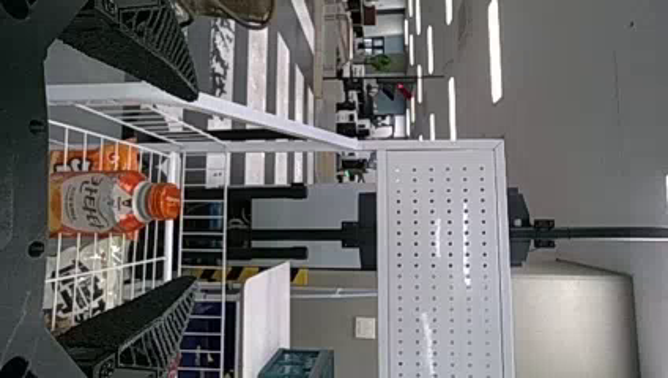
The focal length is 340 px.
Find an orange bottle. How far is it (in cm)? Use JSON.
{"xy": [104, 203], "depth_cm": 32.3}
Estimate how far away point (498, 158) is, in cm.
51.3
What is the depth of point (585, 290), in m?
1.929
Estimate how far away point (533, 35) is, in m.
3.181
